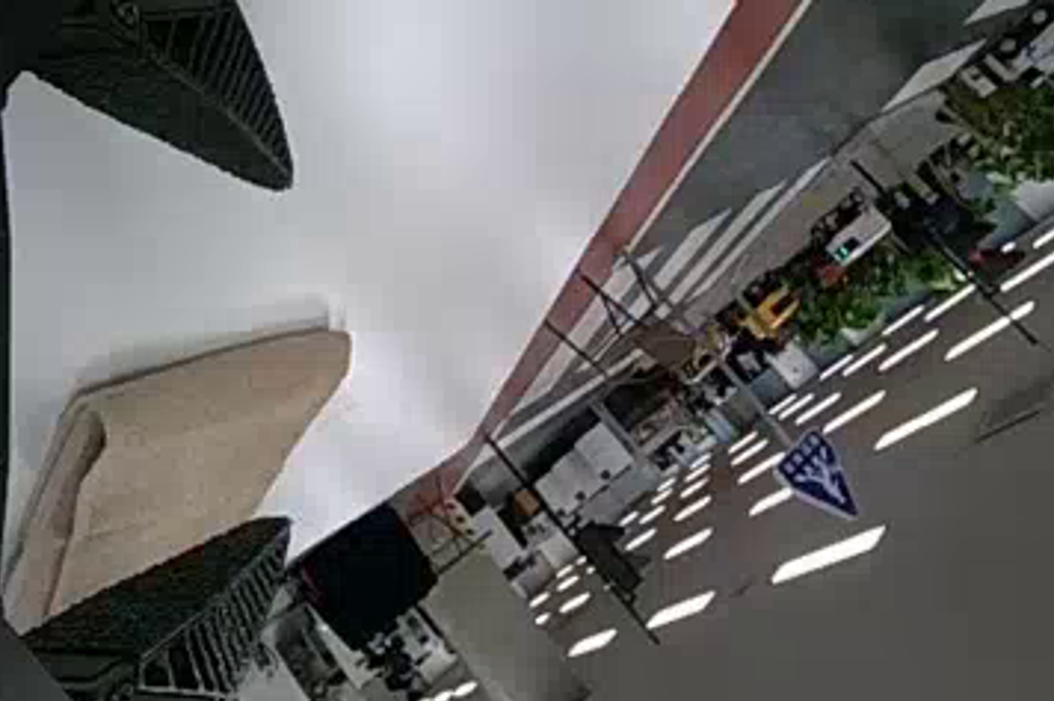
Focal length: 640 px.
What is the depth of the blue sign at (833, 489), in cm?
327.3
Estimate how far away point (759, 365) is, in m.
9.428
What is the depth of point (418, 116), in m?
0.344
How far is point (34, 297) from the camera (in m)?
0.271
